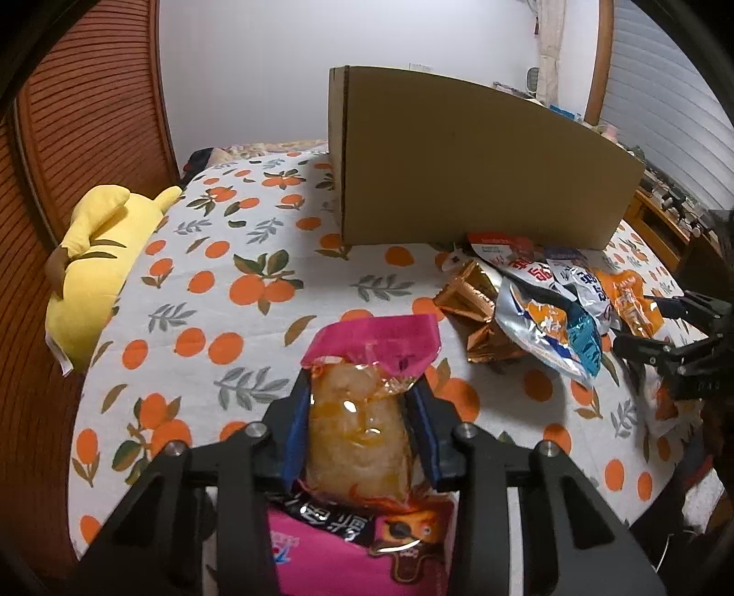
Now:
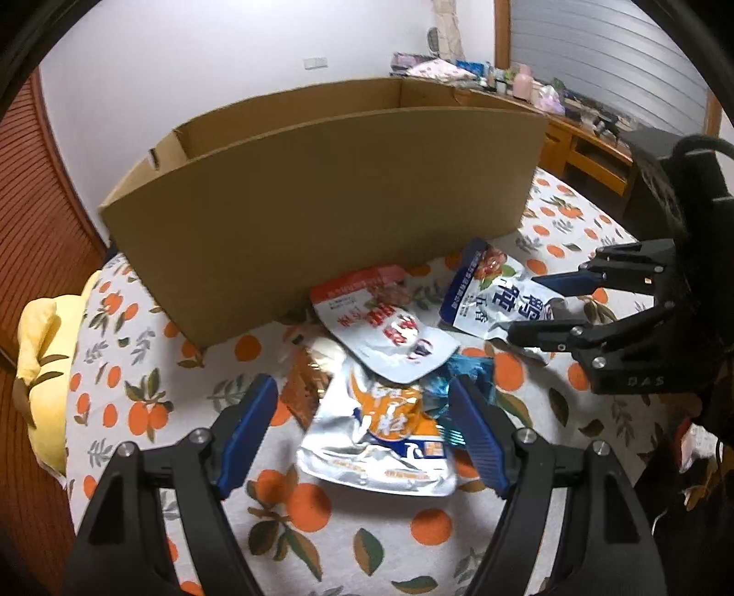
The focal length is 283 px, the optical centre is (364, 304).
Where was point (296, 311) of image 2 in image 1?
[444, 244]
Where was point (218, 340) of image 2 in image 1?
[368, 242]
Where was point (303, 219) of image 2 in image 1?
[494, 164]
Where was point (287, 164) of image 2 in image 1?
[505, 119]
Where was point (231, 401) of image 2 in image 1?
[381, 293]
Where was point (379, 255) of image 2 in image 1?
[520, 222]
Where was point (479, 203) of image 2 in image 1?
[589, 213]
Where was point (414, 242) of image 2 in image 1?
[544, 224]
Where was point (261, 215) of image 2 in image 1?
[472, 145]
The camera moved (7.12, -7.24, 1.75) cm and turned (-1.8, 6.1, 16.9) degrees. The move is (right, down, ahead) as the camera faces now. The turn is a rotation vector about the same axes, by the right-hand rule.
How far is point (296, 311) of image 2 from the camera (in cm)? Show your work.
Same point in image 1: (444, 244)
Lens distortion: small
Without the rotation = (444, 244) rotated by (1.8, -6.1, -16.9) degrees = (392, 220)
Disparity in x = 392 − 296 = 96 px
Pixels from centre = 392 − 364 = 28 px
Depth = (focal length × move right − pixels from centre × move ahead) / disparity = (283 × 7.12 − 28 × 1.75) / 96 = (2014.96 − 49) / 96 = 1965.96 / 96 = 20.5 cm
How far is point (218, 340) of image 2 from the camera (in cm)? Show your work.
Same point in image 1: (368, 242)
Lens distortion: too large to triangulate
Estimated depth ≈ 18.0 cm
